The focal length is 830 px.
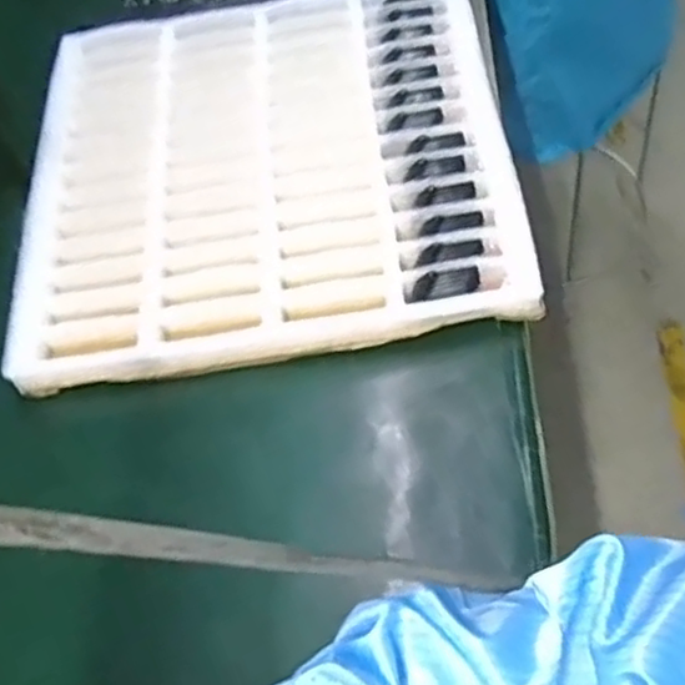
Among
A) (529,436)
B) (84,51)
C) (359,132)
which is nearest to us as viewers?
(529,436)

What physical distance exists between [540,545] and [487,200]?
8.98 inches

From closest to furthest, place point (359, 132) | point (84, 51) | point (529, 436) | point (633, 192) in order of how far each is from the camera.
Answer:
point (529, 436)
point (359, 132)
point (84, 51)
point (633, 192)

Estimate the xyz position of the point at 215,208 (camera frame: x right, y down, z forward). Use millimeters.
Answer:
(-89, -95, 598)

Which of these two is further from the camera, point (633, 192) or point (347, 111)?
point (633, 192)

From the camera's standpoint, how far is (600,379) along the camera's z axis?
1327 mm

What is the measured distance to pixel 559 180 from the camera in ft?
5.037

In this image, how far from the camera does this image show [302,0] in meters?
0.701

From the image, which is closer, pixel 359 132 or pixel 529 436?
pixel 529 436

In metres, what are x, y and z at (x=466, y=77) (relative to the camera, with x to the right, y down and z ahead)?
(0.094, -0.200, 0.622)

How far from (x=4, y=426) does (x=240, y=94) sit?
301 millimetres

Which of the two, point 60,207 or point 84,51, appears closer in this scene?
point 60,207

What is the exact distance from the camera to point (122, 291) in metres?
0.560

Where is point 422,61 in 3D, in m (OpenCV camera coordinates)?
(0.062, -0.216, 0.635)

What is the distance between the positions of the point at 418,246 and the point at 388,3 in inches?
10.21

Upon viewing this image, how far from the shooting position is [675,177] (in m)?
1.397

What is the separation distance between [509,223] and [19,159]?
1.176 ft

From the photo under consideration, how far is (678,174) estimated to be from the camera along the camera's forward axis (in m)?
1.397

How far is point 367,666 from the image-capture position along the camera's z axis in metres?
0.341

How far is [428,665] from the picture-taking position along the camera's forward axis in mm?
337

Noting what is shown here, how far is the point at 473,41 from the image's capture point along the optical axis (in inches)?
25.11

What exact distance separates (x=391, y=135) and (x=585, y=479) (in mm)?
830

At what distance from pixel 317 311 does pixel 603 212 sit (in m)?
1.076
